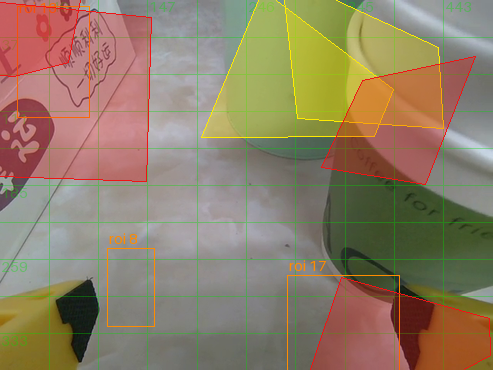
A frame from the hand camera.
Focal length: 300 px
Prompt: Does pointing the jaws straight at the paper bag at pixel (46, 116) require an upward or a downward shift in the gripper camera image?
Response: up

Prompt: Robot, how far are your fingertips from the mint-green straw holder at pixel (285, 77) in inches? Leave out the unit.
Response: 4.3

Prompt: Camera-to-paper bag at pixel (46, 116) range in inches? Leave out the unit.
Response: 6.9

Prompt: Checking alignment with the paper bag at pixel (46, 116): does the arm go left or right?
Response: left

